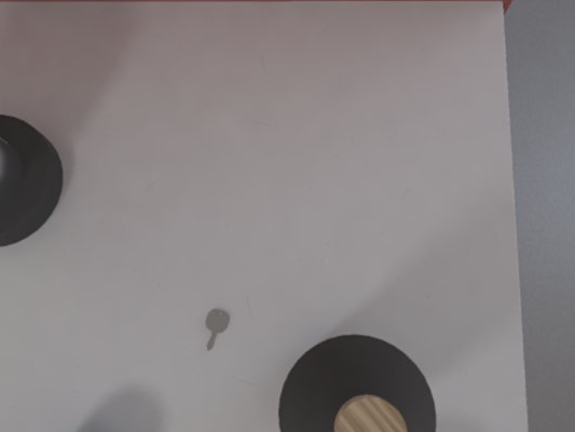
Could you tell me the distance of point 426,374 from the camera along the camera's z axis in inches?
21.17

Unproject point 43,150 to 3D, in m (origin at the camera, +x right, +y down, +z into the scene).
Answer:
(-0.256, -0.068, 0.571)

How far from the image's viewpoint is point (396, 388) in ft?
0.914

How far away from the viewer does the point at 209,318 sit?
0.555 m

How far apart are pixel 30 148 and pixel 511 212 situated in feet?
1.652

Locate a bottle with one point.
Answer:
(361, 417)

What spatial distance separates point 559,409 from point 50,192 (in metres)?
1.126

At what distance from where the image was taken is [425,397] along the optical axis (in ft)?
0.991

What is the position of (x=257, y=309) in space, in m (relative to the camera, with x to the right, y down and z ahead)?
(-0.031, 0.094, 0.558)

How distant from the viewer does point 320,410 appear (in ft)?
0.896

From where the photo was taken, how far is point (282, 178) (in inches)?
23.24

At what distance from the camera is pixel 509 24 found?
4.650 ft

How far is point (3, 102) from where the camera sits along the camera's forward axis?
0.625 metres

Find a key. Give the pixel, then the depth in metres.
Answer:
[216, 324], 0.553 metres

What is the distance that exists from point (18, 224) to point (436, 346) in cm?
43.5

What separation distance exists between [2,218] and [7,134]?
9.2 cm
